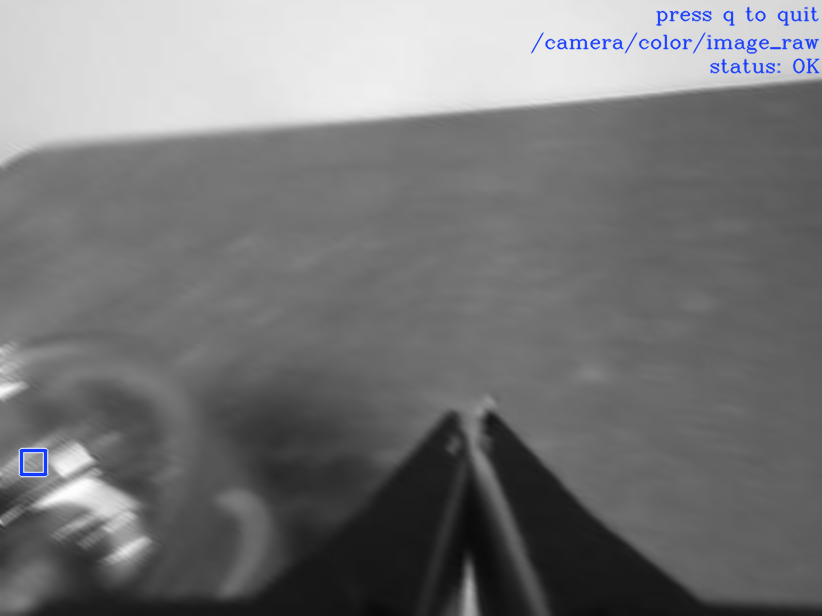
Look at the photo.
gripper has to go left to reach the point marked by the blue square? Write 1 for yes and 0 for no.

1

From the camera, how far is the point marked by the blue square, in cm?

49.5

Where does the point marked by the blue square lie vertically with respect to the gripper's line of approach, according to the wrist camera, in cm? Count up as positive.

-21.0

